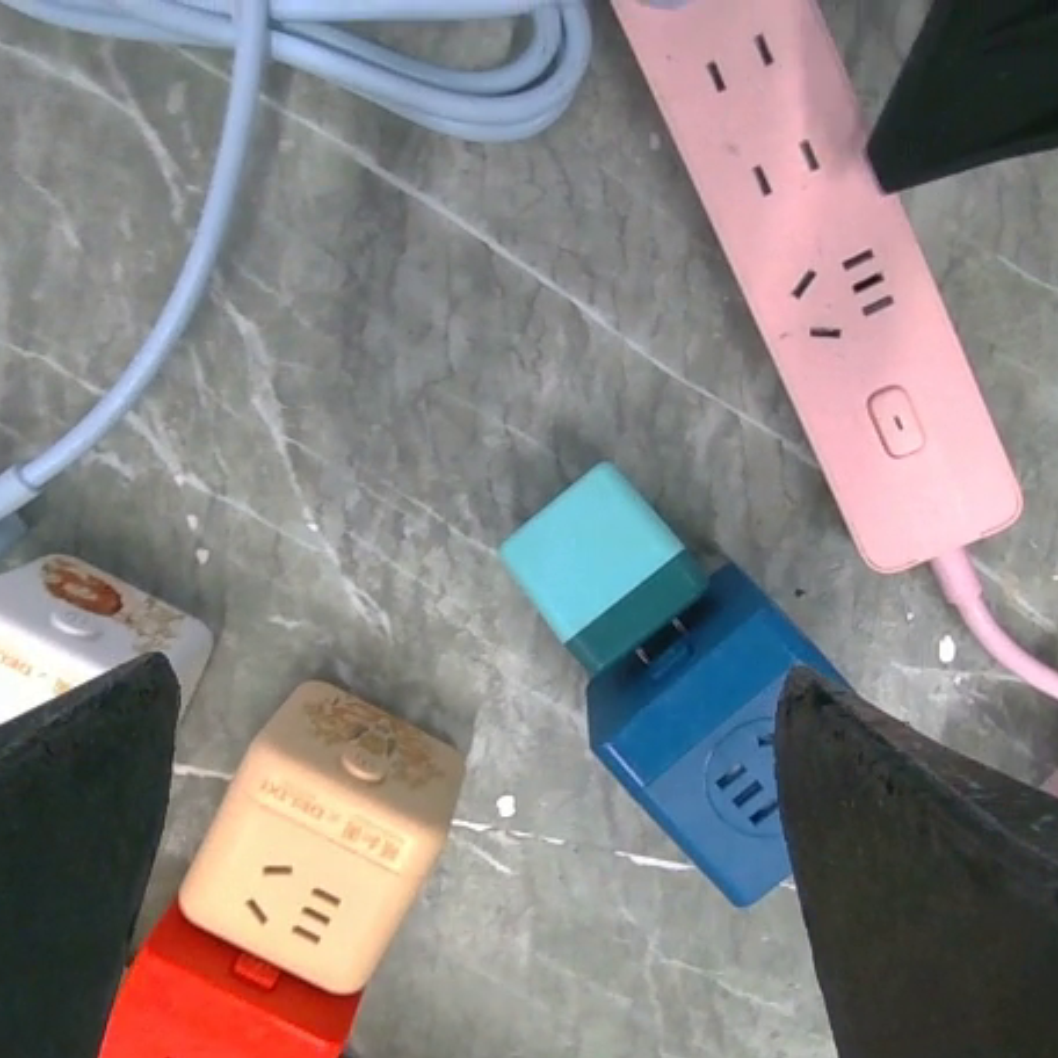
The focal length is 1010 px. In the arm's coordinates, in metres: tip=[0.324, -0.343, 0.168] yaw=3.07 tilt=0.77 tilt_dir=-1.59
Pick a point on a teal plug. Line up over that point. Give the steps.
Teal plug: pixel (597, 558)
Going straight down, the gripper lands at: (518, 574)
Offset right in the picture ≈ 0.021 m
Offset up in the picture ≈ 0.005 m
Picture right, in the arm's axes = (cos(yaw), sin(yaw)) = (cos(3.07), sin(3.07)) = (-0.997, 0.072)
Picture up, in the arm's axes = (-sin(yaw), cos(yaw)) = (-0.072, -0.997)
Move = offset right · picture right + offset up · picture up = 0.021 · (-0.997, 0.072) + 0.005 · (-0.072, -0.997) = (-0.021, -0.003) m
Goal = tip + move = (0.324, -0.343) + (-0.021, -0.003) = (0.303, -0.346) m
Distance to move = √((-0.021)² + (-0.003)²) = 0.021 m
Lined up to begin with (within 0.02 m)? 0.021 ≥ 0.02, so no
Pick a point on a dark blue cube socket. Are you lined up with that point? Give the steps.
Dark blue cube socket: pixel (708, 743)
Going straight down, the gripper lands at: (518, 574)
Offset right in the picture ≈ 0.048 m
Offset up in the picture ≈ -0.038 m
Picture right, in the arm's axes = (cos(yaw), sin(yaw)) = (cos(3.07), sin(3.07)) = (-0.997, 0.072)
Picture up, in the arm's axes = (-sin(yaw), cos(yaw)) = (-0.072, -0.997)
Move = offset right · picture right + offset up · picture up = 0.048 · (-0.997, 0.072) + (-0.038) · (-0.072, -0.997) = (-0.045, 0.041) m
Goal = tip + move = (0.324, -0.343) + (-0.045, 0.041) = (0.279, -0.302) m
Distance to move = √((-0.045)² + 0.041²) = 0.061 m
Lined up (within 0.02 m)? 0.061 ≥ 0.02, so no
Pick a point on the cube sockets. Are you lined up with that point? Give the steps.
Cube sockets: pixel (332, 831)
Going straight down, the gripper lands at: (518, 574)
Offset right in the picture ≈ -0.047 m
Offset up in the picture ≈ -0.063 m
Picture right, in the arm's axes = (cos(yaw), sin(yaw)) = (cos(3.07), sin(3.07)) = (-0.997, 0.072)
Picture up, in the arm's axes = (-sin(yaw), cos(yaw)) = (-0.072, -0.997)
Move = offset right · picture right + offset up · picture up = -0.047 · (-0.997, 0.072) + (-0.063) · (-0.072, -0.997) = (0.051, 0.059) m
Goal = tip + move = (0.324, -0.343) + (0.051, 0.059) = (0.375, -0.284) m
Distance to move = √(0.051² + 0.059²) = 0.078 m
Lined up (within 0.02 m)? 0.078 ≥ 0.02, so no
